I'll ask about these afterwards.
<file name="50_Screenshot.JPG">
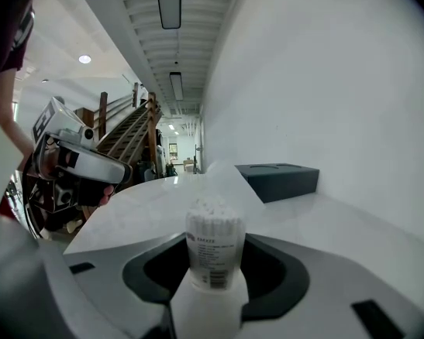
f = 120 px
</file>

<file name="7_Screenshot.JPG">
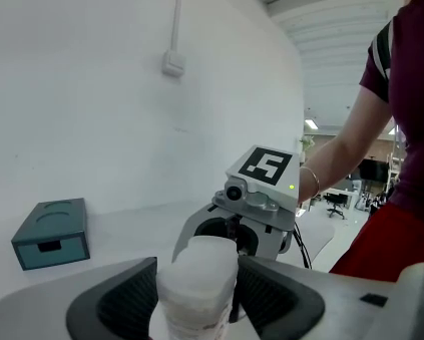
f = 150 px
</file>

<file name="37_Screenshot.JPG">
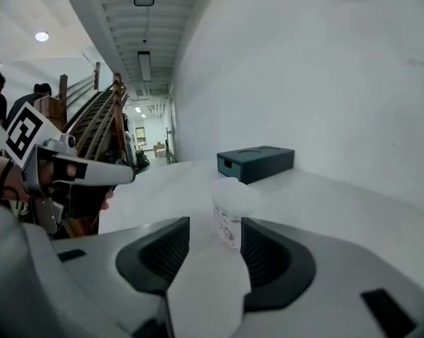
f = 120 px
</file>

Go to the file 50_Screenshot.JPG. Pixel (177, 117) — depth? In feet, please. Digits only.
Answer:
11.3
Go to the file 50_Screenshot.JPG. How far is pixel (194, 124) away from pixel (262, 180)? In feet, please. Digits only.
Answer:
12.2
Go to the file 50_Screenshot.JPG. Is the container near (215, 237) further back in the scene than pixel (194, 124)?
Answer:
No
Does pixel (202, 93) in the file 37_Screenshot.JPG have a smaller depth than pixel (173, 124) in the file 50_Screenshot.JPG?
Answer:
Yes
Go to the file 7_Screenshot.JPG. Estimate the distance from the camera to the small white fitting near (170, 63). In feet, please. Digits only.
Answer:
1.7
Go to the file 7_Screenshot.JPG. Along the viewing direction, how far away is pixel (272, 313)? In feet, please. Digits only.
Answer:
0.2
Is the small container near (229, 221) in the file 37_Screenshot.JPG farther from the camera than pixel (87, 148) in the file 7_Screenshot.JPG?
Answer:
No
